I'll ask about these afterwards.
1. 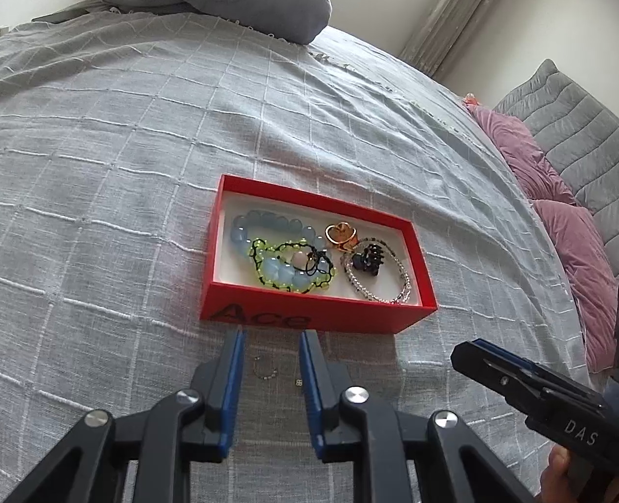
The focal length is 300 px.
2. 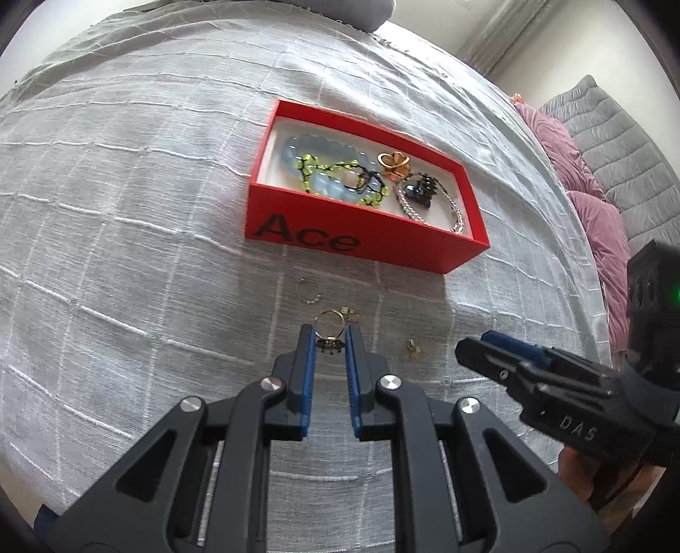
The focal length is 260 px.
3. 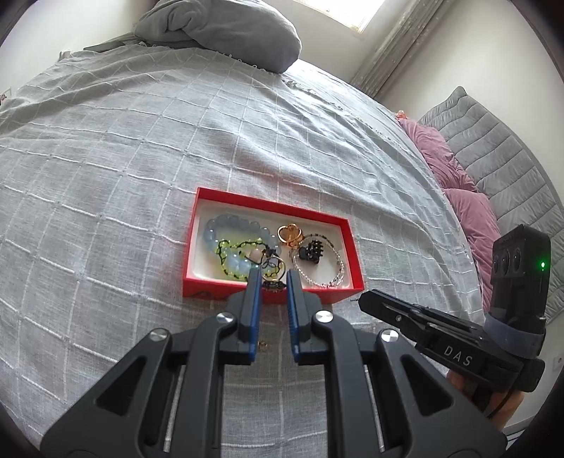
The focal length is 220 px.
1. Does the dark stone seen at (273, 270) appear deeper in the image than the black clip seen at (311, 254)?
no
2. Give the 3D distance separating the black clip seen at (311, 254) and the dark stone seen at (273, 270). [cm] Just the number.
5
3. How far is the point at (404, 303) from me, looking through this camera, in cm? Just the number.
14
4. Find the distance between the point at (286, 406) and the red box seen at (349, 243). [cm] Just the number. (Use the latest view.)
20
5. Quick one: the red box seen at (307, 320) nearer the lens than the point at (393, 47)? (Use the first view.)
yes
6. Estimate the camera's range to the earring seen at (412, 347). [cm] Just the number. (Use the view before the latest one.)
19
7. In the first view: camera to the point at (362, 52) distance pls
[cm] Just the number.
96
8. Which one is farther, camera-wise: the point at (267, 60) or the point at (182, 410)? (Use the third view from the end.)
point at (267, 60)
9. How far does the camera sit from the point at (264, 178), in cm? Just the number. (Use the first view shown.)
31
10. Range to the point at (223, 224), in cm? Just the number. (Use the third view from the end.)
20
